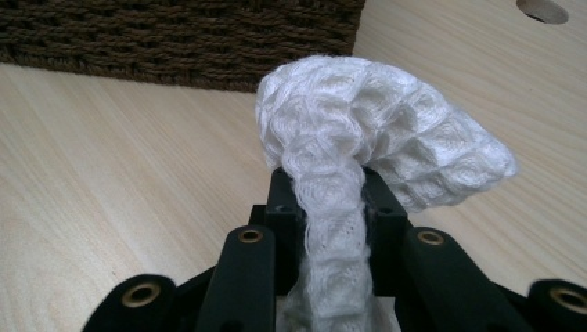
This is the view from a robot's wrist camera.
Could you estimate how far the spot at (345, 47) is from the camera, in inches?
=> 7.0 in
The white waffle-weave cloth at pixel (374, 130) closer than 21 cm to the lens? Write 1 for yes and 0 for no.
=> 1
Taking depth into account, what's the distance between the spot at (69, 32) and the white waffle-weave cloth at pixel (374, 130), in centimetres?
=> 19.9 cm
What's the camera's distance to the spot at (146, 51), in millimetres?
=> 188 mm
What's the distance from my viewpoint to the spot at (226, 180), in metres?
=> 0.174 m
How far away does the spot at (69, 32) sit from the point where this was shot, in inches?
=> 7.2 in
